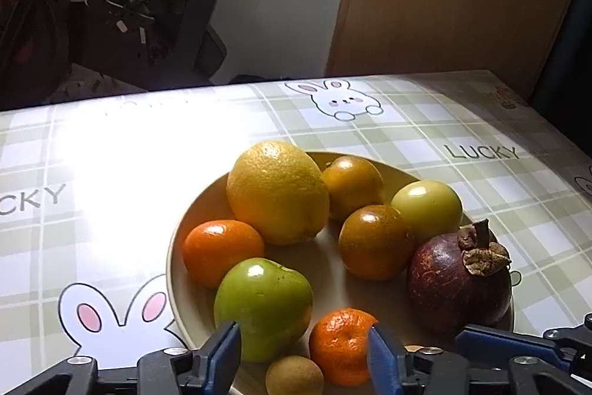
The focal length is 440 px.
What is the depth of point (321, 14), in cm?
114.6
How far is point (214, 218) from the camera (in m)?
0.250
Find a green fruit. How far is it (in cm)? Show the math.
Location: (266, 296)
Edges: (236, 265), (291, 343)
Apparent span = √((291 − 236)² + (343 − 265)²) = 95 px
True span ≈ 4.3 cm
Depth = focal length × true span / apparent span = 440 × 4.3 / 95 = 19.9 cm
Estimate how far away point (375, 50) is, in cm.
57.1
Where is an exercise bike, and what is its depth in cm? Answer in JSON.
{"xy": [28, 31], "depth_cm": 84.3}
